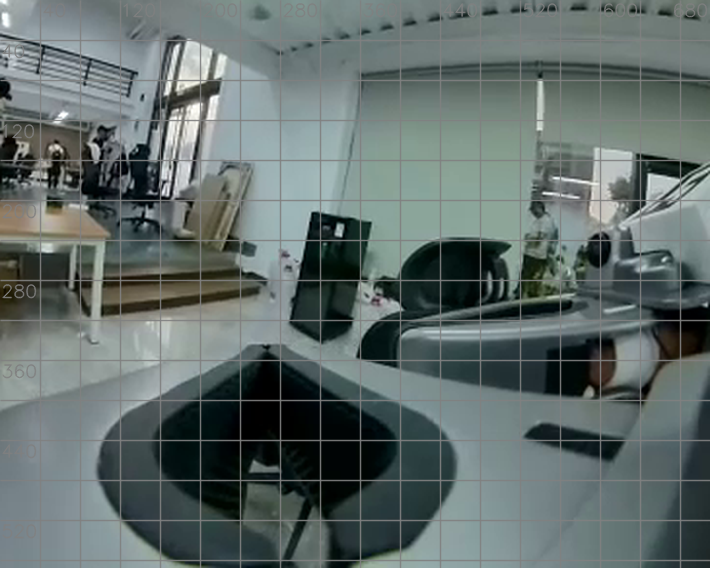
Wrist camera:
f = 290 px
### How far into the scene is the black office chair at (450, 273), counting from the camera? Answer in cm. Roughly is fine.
63

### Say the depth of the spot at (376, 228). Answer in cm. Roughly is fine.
298

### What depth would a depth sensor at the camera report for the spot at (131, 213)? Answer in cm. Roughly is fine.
372

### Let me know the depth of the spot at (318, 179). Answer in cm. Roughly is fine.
299

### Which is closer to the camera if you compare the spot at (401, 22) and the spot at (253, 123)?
spot at (401, 22)

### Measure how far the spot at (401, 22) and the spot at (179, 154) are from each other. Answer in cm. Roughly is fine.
459

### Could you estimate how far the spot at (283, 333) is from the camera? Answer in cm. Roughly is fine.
252

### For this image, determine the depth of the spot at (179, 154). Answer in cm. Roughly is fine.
455

